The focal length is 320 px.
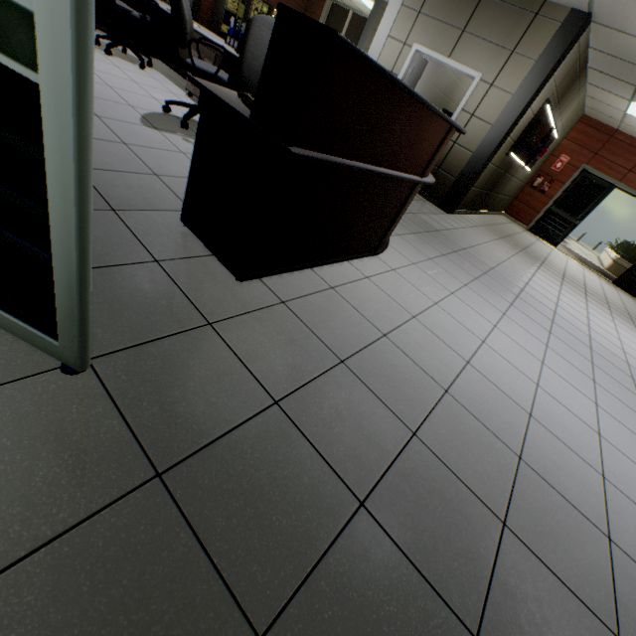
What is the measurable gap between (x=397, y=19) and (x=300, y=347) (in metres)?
7.80

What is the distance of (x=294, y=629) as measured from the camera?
2.75 feet

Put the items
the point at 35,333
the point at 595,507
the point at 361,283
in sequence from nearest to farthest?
the point at 35,333 → the point at 595,507 → the point at 361,283

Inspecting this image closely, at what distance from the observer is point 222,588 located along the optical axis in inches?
32.9

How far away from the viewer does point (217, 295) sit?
1.68 m

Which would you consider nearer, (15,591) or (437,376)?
(15,591)

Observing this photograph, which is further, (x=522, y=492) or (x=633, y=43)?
(x=633, y=43)

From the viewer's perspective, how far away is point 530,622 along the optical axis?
1.11 metres

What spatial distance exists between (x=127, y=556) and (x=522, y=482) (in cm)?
174

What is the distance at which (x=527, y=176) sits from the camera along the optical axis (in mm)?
9820

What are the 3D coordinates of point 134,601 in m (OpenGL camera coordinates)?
(-0.43, -0.67, -0.75)

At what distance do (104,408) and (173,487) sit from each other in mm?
347

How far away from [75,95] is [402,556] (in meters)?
1.53

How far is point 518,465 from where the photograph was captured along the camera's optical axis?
66.9 inches

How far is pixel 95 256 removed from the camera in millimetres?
1519

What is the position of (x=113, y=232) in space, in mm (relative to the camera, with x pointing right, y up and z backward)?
(-1096, 461, -1707)

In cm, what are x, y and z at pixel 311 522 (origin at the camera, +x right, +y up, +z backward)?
(-2, -68, -105)

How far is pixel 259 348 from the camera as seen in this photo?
5.03 ft

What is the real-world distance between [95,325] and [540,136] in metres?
9.60

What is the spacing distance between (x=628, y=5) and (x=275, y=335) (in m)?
6.38

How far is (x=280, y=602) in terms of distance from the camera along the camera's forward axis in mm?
867

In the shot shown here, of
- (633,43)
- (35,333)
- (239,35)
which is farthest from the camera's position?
(633,43)
